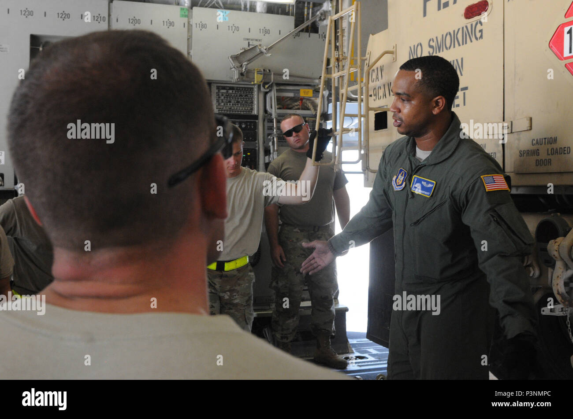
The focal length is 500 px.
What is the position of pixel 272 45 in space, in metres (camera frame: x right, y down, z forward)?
(-0.14, -1.70, 5.20)

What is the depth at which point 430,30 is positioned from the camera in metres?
3.30

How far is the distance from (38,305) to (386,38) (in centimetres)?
366

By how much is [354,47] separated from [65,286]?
13.6 feet

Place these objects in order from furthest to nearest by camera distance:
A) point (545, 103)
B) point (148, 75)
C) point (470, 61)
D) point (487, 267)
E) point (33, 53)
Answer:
point (33, 53) > point (470, 61) > point (545, 103) > point (487, 267) > point (148, 75)

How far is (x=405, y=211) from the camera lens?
2.47 meters

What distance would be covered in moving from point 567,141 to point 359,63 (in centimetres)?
146

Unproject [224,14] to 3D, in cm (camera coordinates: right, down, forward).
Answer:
(-65, -204, 521)

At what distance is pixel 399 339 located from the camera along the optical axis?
2.43 metres

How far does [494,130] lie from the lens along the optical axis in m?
2.79

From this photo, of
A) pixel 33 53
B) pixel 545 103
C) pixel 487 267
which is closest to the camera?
pixel 487 267

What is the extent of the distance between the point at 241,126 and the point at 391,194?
2998 millimetres

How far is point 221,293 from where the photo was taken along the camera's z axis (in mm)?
3859

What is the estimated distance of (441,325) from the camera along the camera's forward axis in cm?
225

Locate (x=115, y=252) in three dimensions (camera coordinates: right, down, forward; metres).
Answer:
(-0.23, 0.06, 0.68)

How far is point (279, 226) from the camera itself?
16.3 ft

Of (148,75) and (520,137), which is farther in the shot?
(520,137)

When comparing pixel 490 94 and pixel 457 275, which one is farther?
pixel 490 94

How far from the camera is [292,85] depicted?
5500mm

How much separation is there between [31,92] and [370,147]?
3702mm

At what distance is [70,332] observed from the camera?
0.61 meters

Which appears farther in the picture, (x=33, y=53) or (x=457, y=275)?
(x=33, y=53)

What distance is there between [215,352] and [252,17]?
5200 mm
